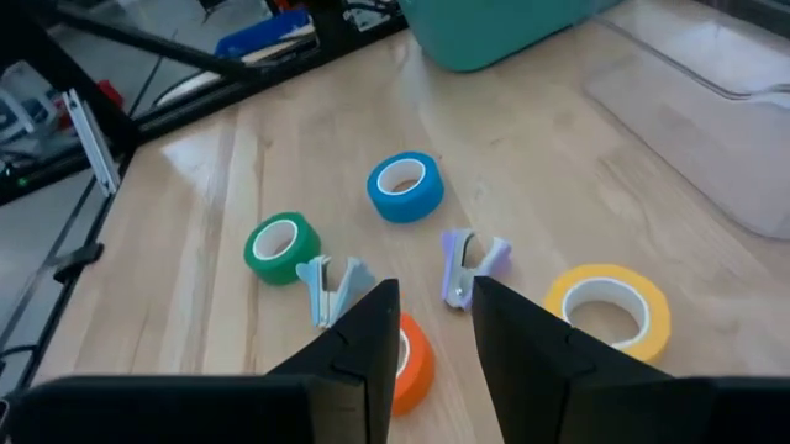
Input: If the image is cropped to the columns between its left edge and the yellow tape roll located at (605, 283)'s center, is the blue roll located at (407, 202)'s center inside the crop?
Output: yes
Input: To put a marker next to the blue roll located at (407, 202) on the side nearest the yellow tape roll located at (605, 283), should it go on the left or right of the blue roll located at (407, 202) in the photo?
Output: right
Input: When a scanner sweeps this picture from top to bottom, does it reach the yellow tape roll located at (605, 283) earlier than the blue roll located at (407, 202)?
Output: no
